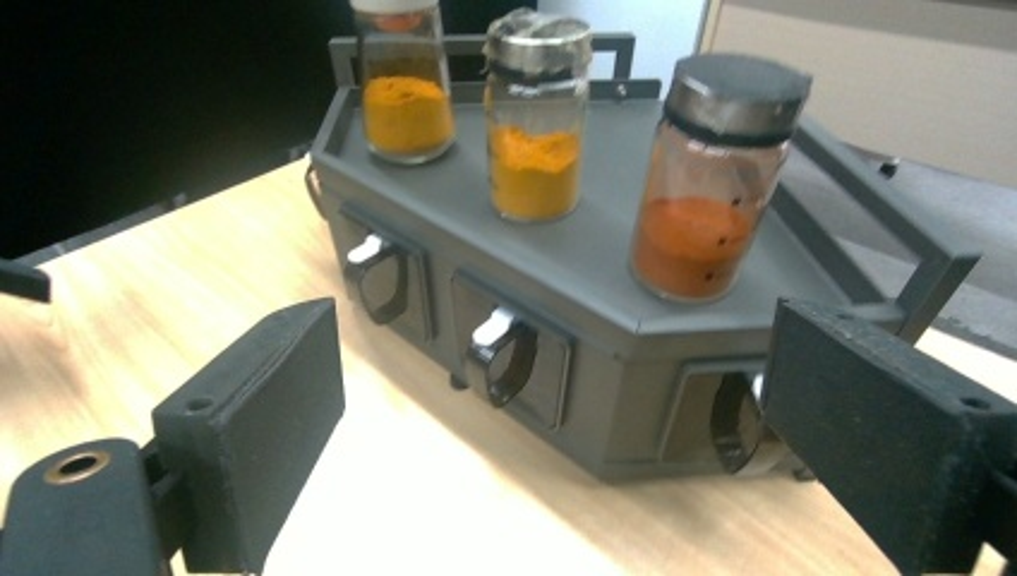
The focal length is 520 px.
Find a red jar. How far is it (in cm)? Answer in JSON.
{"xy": [706, 190], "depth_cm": 22.9}
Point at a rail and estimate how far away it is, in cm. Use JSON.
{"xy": [895, 212], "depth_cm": 20.1}
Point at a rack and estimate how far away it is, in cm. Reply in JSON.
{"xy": [600, 277], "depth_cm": 28.1}
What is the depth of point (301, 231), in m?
0.521
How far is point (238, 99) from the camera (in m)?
1.329
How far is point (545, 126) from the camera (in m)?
0.284
